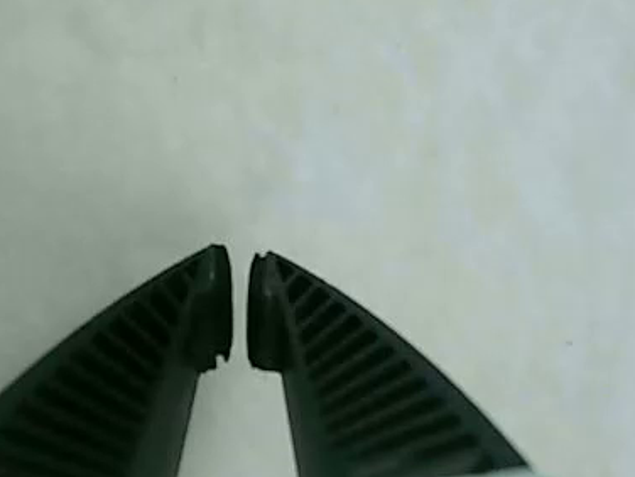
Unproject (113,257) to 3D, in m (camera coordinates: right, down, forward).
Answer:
(-0.039, 0.004, 0.145)

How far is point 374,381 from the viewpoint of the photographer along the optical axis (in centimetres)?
10.3

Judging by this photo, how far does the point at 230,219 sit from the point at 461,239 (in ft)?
0.164

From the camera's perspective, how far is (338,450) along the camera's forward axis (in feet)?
0.304

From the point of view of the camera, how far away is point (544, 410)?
168mm

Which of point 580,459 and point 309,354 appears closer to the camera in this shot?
point 309,354

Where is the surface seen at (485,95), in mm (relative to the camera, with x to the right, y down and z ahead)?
(36, -31, 164)

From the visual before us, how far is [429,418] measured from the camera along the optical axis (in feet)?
0.317

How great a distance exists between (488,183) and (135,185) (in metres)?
0.075

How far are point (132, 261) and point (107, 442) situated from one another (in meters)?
0.060

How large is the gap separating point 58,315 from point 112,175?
29 mm

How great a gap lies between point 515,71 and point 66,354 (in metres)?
0.111

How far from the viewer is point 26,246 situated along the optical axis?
0.141 meters

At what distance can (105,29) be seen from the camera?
0.475 ft

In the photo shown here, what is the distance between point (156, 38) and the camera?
0.149 m

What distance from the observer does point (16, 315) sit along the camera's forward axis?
0.141 m

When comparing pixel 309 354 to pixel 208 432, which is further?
pixel 208 432

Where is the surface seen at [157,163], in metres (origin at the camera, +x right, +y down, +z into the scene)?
(-0.031, -0.015, 0.146)

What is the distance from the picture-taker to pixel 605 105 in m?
0.170

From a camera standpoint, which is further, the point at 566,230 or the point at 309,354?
the point at 566,230

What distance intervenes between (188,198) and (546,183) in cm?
7.8
